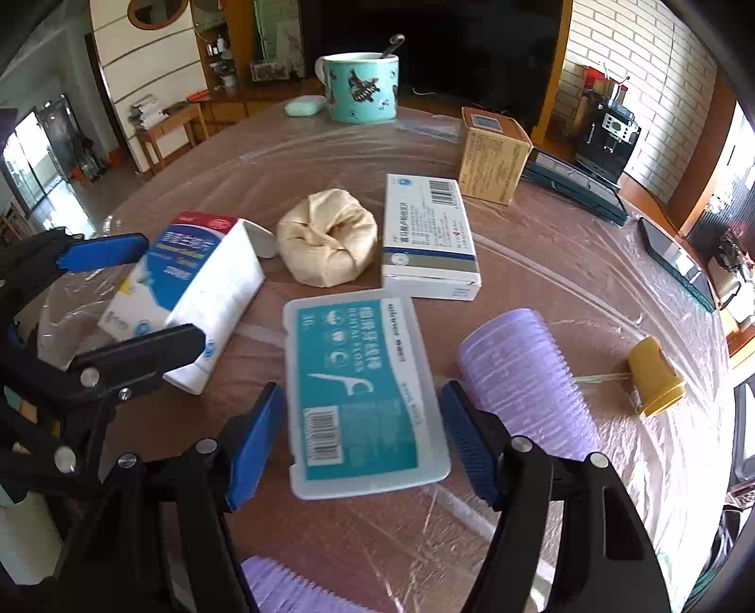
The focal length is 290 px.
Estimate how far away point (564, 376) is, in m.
0.090
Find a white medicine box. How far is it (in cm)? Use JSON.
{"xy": [426, 235], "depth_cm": 15.2}
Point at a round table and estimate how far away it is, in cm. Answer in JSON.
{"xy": [590, 264], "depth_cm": 16.4}
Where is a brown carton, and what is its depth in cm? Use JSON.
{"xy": [496, 155], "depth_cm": 16.4}
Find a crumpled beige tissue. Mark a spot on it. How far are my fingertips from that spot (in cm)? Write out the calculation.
Where the fingertips would meet: pixel (365, 397), depth ≈ 12.9 cm
Crumpled beige tissue: pixel (328, 235), depth ≈ 14.7 cm
Forward = object depth − fingertip depth = 14.7 − 12.9 = 1.8 cm
Right of the fingertips ≈ -1.9 cm
Down from the fingertips ≈ -7.9 cm
Total distance = √(forward² + right² + down²) = √(1.8² + (-1.9)² + (-7.9)²) = 8.3 cm
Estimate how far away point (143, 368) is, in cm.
7.5
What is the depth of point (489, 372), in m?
0.109
